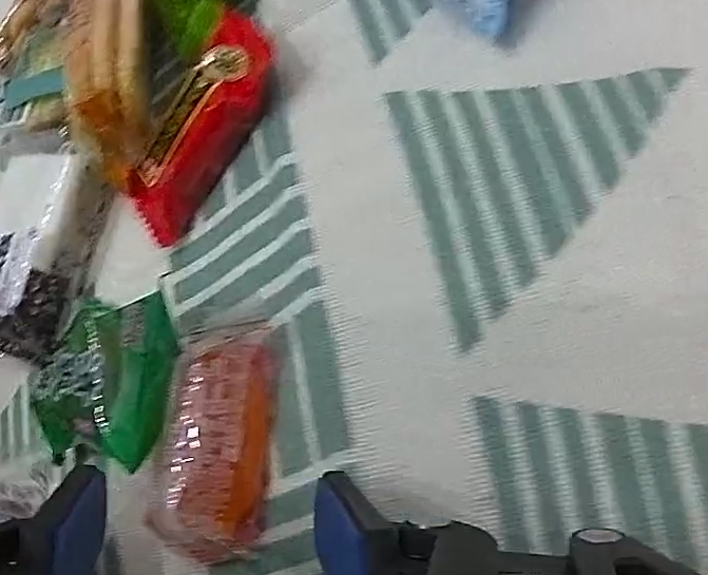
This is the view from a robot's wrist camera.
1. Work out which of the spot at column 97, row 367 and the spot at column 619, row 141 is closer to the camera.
It's the spot at column 619, row 141.
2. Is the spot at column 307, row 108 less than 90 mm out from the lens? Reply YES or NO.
NO
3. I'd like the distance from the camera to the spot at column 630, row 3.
That's 174 mm.
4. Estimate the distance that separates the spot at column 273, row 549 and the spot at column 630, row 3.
approx 156 mm
